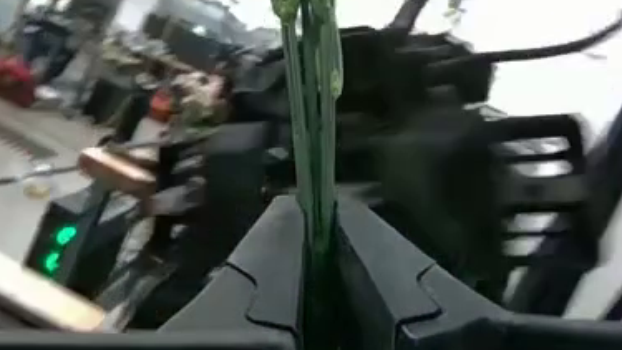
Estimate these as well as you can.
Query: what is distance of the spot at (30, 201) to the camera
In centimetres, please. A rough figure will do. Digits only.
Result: 330
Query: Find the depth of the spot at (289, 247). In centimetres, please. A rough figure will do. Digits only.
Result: 8
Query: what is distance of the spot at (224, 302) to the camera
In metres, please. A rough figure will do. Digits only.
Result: 0.06
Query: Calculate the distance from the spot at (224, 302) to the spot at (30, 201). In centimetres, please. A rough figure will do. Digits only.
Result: 370
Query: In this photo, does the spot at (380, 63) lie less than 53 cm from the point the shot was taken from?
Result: yes
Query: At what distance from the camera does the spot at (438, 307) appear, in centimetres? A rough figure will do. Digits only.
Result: 7
